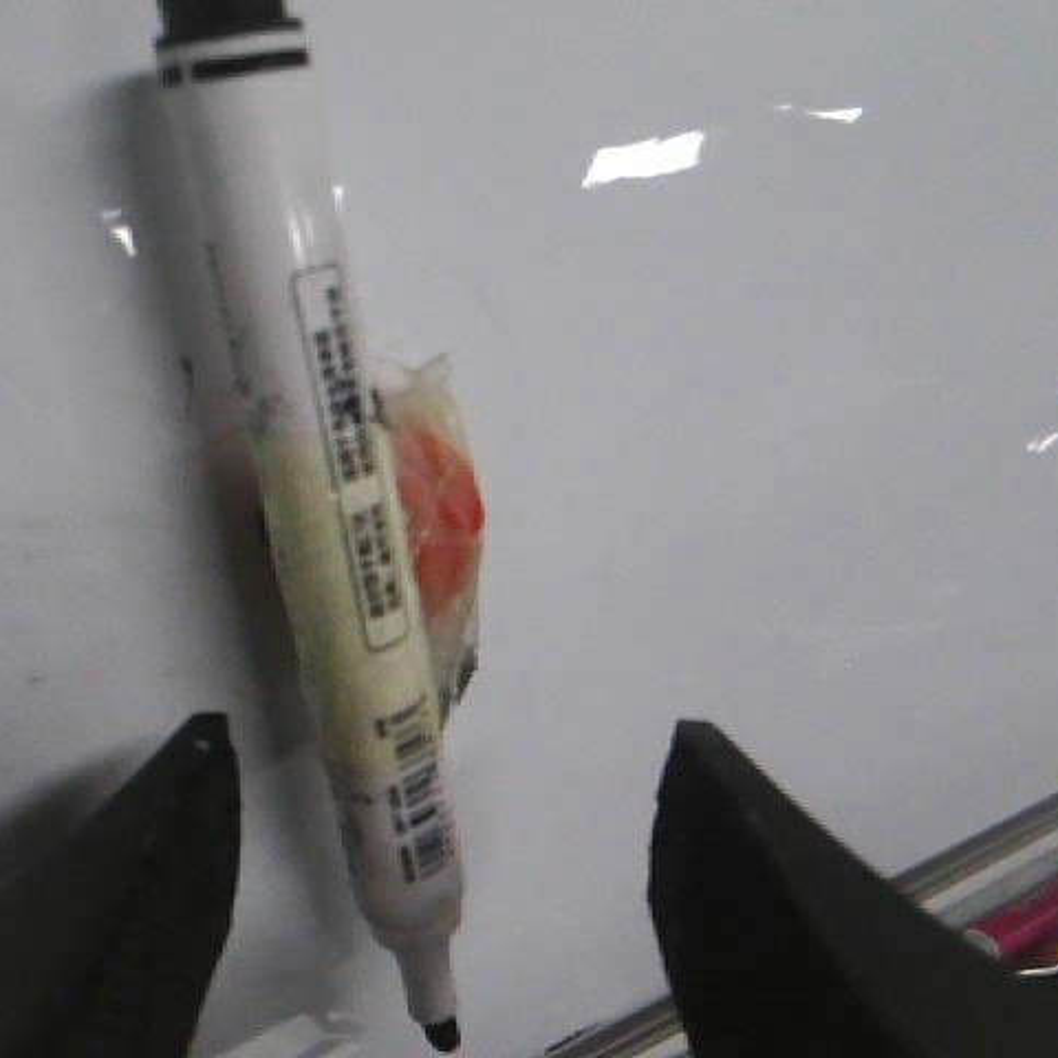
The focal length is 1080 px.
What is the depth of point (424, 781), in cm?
13.1
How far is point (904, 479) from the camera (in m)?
0.196
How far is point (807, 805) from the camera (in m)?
0.208
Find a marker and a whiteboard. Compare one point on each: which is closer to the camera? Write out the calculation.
Marker: at (232, 56), depth ≈ 10.4 cm
Whiteboard: at (781, 285), depth ≈ 17.1 cm
Compare the depths: 10.4 < 17.1
Answer: marker
